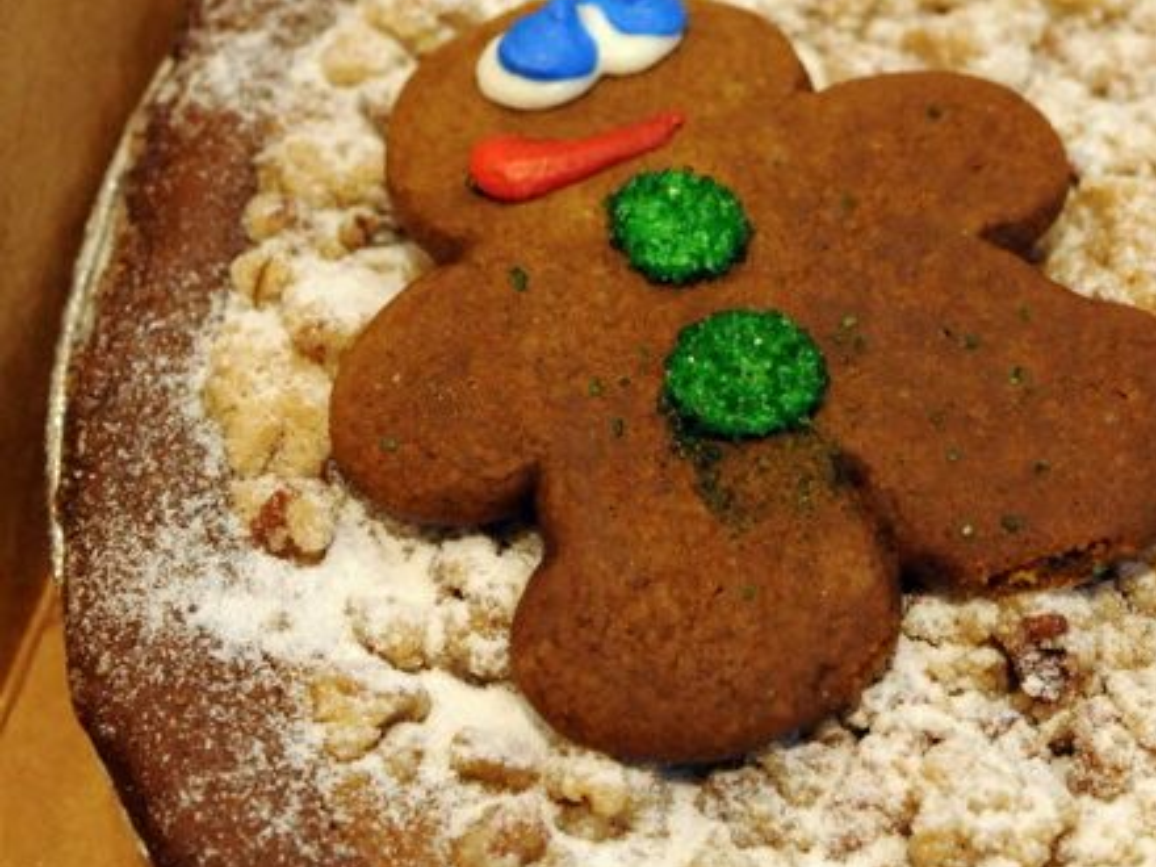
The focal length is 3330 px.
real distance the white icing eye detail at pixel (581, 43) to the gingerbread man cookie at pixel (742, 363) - 1.8 inches.
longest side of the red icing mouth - 1.0 inches.
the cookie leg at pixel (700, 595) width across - 1.4 inches.
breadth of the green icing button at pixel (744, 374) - 0.7 inches.
